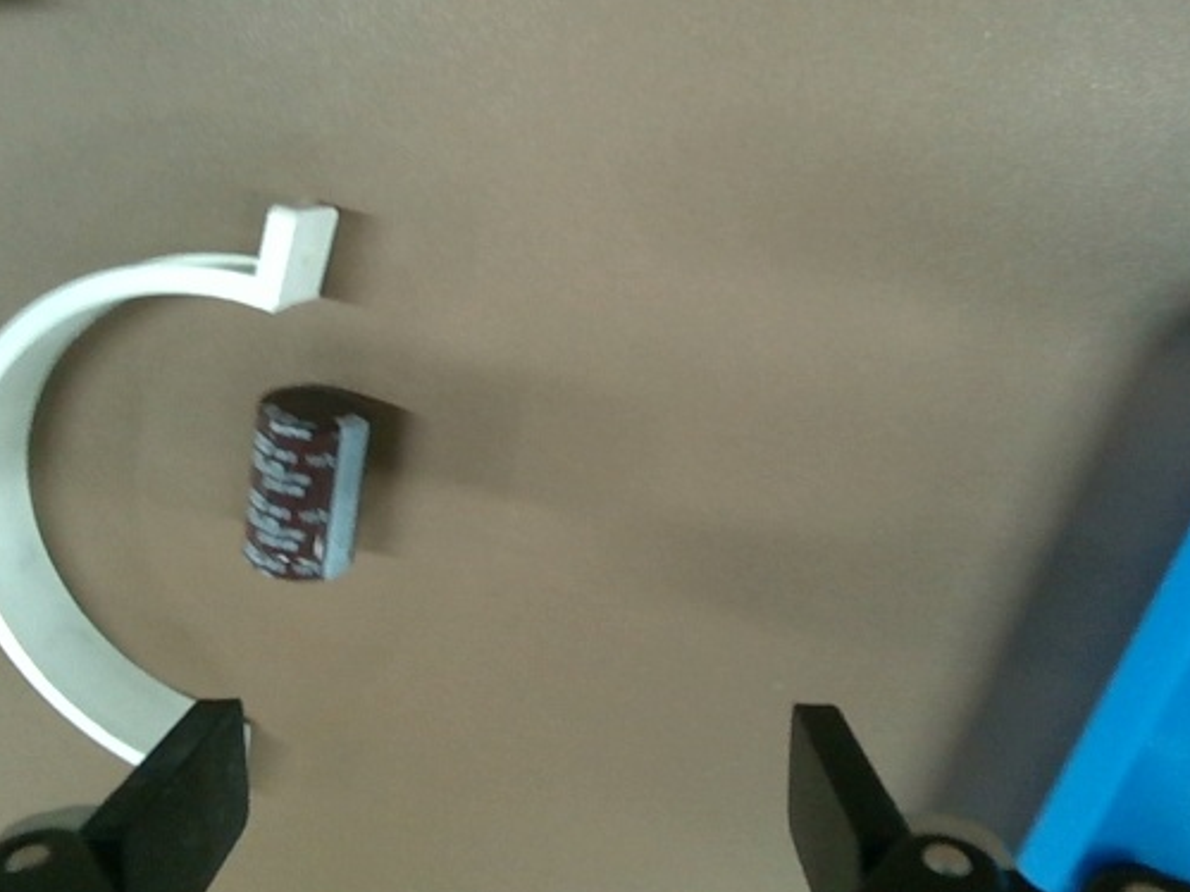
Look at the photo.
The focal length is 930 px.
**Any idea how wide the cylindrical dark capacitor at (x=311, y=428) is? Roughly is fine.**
Maybe 3 cm.

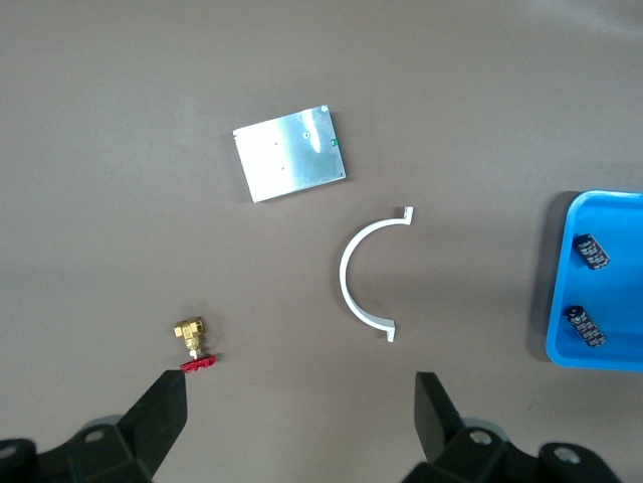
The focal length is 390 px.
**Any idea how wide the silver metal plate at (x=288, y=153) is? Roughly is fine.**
Maybe 13 cm.

